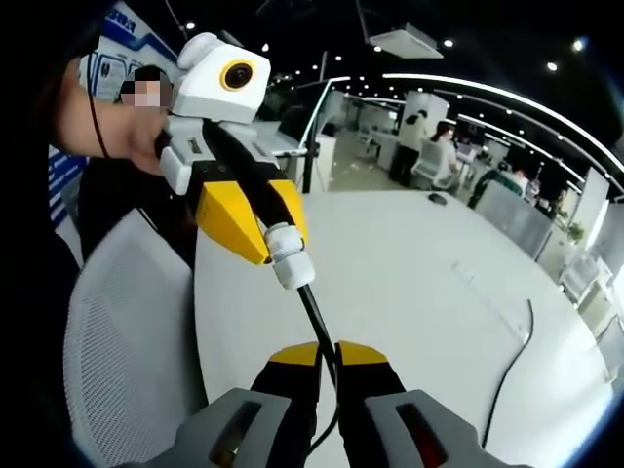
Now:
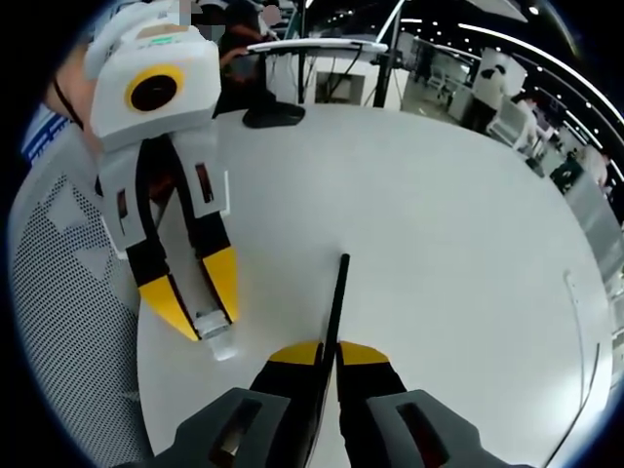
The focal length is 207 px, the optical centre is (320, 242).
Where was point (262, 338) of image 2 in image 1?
[264, 310]
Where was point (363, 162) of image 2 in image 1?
hidden
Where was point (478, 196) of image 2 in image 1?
[366, 239]
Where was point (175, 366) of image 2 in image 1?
[225, 330]
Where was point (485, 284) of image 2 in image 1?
[365, 280]
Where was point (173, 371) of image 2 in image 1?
[223, 334]
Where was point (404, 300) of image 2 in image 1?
[319, 290]
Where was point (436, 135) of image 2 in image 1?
[343, 205]
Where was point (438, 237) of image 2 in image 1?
[335, 264]
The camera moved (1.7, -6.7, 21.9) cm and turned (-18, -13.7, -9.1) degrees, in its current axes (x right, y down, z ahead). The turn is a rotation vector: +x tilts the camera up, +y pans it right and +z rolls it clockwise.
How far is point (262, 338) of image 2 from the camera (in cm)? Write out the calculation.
Same point in image 1: (264, 310)
Lens distortion: too large to triangulate
Depth ≈ 12.1 cm
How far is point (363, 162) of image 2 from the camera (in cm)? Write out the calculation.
Same point in image 1: hidden, so can't triangulate
Depth ≈ 23.5 cm
